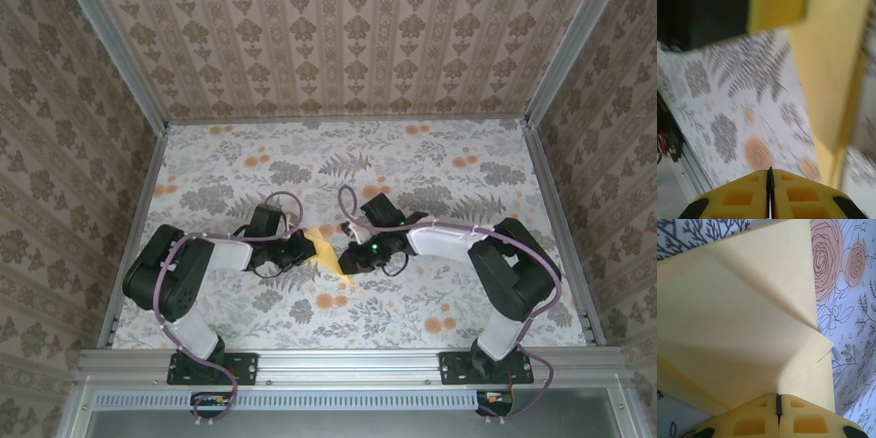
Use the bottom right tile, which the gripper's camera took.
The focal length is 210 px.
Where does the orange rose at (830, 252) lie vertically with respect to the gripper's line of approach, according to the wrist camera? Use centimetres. up by 6.2 cm
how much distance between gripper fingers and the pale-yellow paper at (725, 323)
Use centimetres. 5.0 cm
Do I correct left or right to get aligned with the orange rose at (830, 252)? right
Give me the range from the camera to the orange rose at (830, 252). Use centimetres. 10.2 cm
